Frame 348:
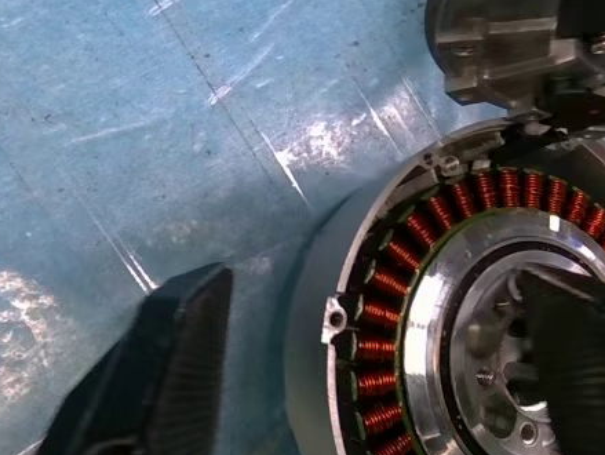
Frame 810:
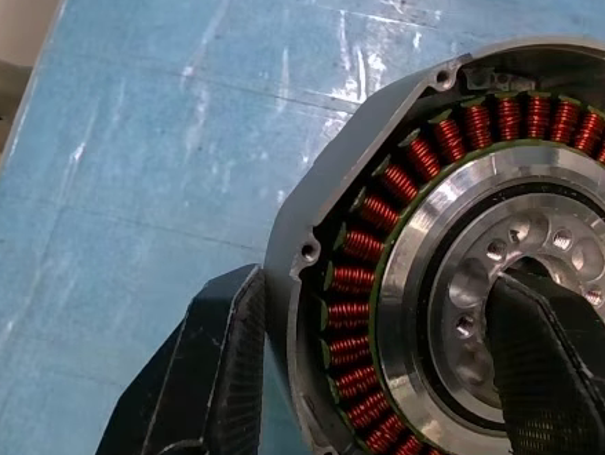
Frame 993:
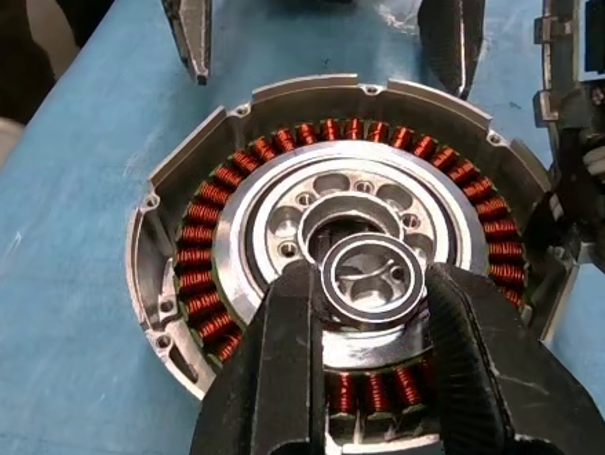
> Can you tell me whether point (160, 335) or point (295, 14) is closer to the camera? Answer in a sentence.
Checking point (160, 335) against point (295, 14), the one with less depth is point (160, 335).
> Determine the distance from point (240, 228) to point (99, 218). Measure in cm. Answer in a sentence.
In the real scene, point (240, 228) and point (99, 218) are separated by 6.6 centimeters, point to point.
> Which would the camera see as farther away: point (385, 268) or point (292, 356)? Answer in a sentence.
Out of point (385, 268) and point (292, 356), the one further from the camera is point (385, 268).
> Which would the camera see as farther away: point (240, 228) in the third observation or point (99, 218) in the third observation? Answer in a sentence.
Between point (240, 228) in the third observation and point (99, 218) in the third observation, the one lying at greater depth is point (99, 218) in the third observation.
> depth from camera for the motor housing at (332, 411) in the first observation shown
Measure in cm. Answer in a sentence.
The motor housing at (332, 411) in the first observation shown appears at a camera distance of 8.7 centimeters.
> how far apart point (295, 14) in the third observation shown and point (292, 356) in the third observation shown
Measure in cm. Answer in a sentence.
From point (295, 14) in the third observation shown to point (292, 356) in the third observation shown it is 17.9 centimeters.
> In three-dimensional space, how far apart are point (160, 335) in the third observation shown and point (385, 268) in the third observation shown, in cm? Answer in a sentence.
The vector from point (160, 335) in the third observation shown to point (385, 268) in the third observation shown has a length of 4.6 centimeters.
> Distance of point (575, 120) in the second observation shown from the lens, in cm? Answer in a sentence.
Relative to the camera, point (575, 120) in the second observation shown sits at a depth of 10.2 centimeters.
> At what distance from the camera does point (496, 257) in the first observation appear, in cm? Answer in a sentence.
The depth of point (496, 257) in the first observation is 10.7 centimeters.
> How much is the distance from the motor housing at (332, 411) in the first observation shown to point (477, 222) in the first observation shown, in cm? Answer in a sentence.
The distance of the motor housing at (332, 411) in the first observation shown from point (477, 222) in the first observation shown is about 4.7 centimeters.
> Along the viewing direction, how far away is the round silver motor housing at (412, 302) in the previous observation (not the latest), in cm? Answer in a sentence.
The camera's distance to the round silver motor housing at (412, 302) in the previous observation (not the latest) comes out to 9.8 centimeters.
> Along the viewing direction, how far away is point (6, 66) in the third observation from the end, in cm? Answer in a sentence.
From the look of it, point (6, 66) in the third observation from the end is 10.8 centimeters from the camera.
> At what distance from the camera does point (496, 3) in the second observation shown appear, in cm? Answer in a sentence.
The depth at point (496, 3) in the second observation shown is 16.1 centimeters.
